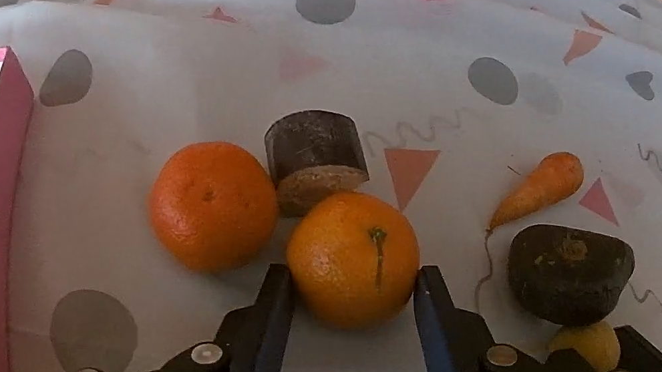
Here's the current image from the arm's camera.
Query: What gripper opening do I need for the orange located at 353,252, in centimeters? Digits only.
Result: 3.6
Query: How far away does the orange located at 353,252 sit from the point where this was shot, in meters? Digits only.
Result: 0.106
